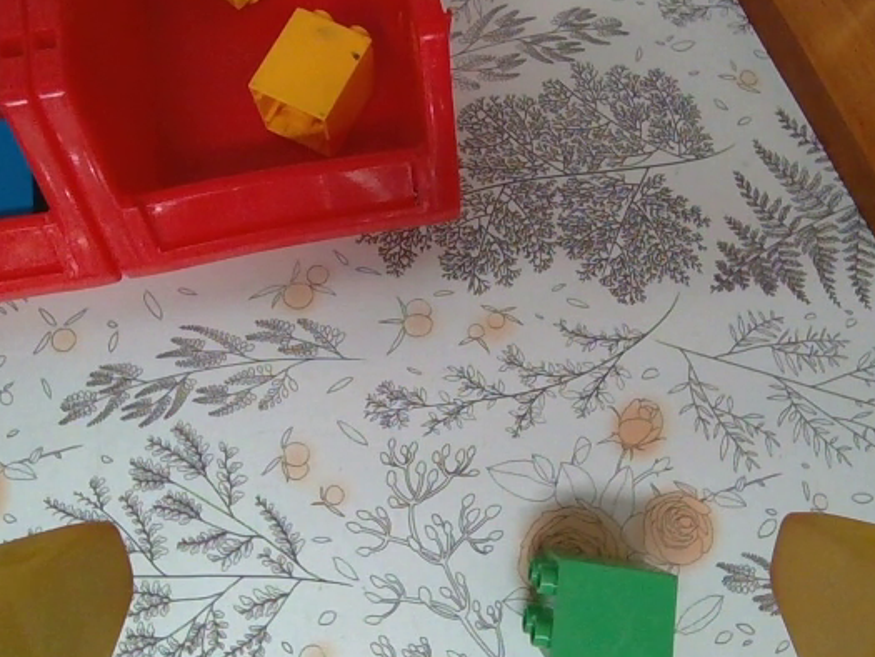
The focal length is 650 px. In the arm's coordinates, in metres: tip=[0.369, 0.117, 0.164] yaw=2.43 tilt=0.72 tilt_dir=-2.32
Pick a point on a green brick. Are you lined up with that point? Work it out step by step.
Green brick: at (605, 617)
Going straight down, the gripper lands at: (439, 516)
Error right in the picture ~ 0.052 m
Error up in the picture ~ -0.031 m
Picture right, in the arm's axes = (cos(yaw), sin(yaw)) = (cos(2.43), sin(2.43)) = (-0.757, 0.653)
Picture up, in the arm's axes = (-sin(yaw), cos(yaw)) = (-0.653, -0.757)
Move = error right * picture right + error up * picture up = 0.052 * (-0.757, 0.653) + (-0.031) * (-0.653, -0.757) = (-0.019, 0.057) m
Target = tip + move = (0.369, 0.117) + (-0.019, 0.057) = (0.350, 0.174) m
Distance to move = sqrt((-0.019)**2 + 0.057**2) = 0.060 m
Lined up (within 0.02 m)? 0.060 >= 0.02, so no
